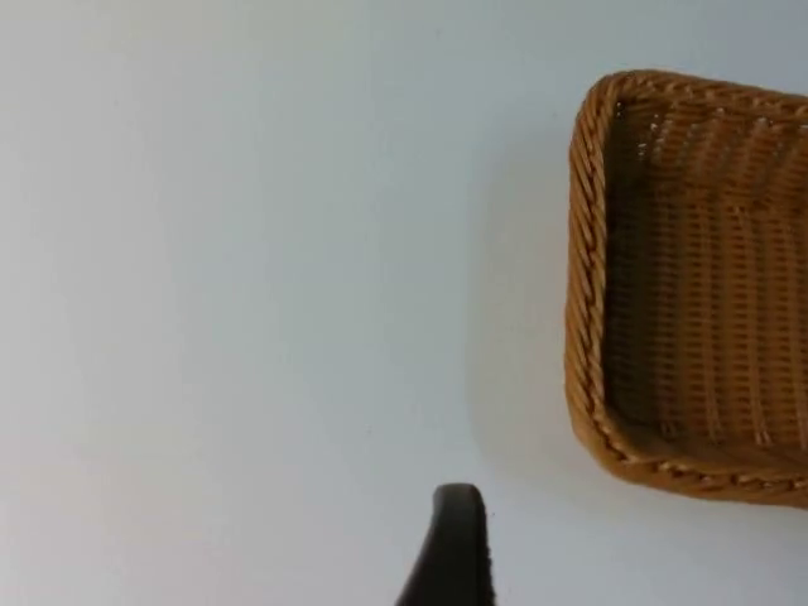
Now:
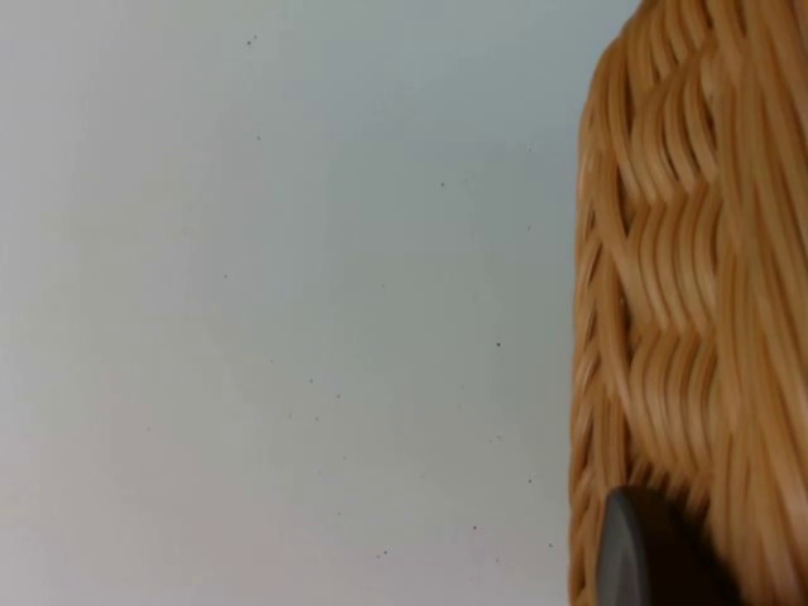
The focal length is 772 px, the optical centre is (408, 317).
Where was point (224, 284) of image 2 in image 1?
[416, 152]
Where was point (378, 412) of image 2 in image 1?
[507, 234]
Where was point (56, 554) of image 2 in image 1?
[314, 282]
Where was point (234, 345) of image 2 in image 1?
[420, 185]
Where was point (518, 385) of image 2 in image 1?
hidden
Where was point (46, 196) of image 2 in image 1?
[321, 97]
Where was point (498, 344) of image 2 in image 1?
hidden
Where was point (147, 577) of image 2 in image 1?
[363, 303]
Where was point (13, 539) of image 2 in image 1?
[292, 271]
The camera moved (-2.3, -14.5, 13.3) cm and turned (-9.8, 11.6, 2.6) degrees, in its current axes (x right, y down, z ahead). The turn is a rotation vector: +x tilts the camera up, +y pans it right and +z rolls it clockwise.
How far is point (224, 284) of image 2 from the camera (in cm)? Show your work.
In image 1: (416, 152)
Lens distortion: small
Without the rotation = (416, 152) rotated by (9.8, -11.6, -2.6) degrees = (242, 5)
Parallax in y = 5 - 284 = -279 px
Pixels from centre = 5 - 317 = -312 px
Depth = (focal length * move down - pixels from centre * move ahead) / parallax = (772 * (-14.5) - (-312) * 13.3) / (-279) = (-11194 - (-4149.6)) / (-279) = -7044.4 / (-279) = 25.2 cm
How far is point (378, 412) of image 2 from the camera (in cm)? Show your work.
In image 1: (507, 234)
Lens distortion: small
Without the rotation = (507, 234) rotated by (9.8, -11.6, -2.6) degrees = (343, 96)
Parallax in y = 96 - 412 = -316 px
Pixels from centre = 96 - 317 = -221 px
Depth = (focal length * move down - pixels from centre * move ahead) / parallax = (772 * (-14.5) - (-221) * 13.3) / (-316) = (-11194 - (-2939.3)) / (-316) = -8254.7 / (-316) = 26.1 cm
